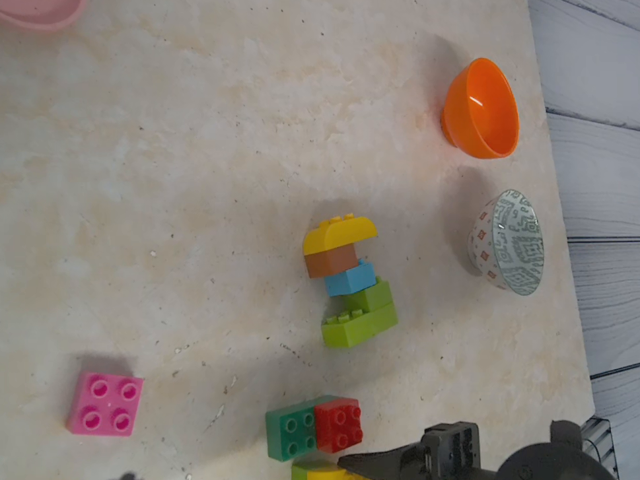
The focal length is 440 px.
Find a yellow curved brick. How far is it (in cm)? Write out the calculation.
Location: (341, 231)
Endpoints: (304, 241), (372, 222)
Apparent span = √((372 - 304)² + (241 - 222)²) = 71 px
Real span ≈ 6.3 cm
Distance = focal length · real span / apparent span = 440 · 6.3 / 71 = 39.0 cm
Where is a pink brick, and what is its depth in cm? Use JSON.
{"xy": [107, 396], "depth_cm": 25.5}
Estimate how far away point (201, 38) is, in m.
0.341
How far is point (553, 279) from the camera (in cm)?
67.8
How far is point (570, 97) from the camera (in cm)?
74.2
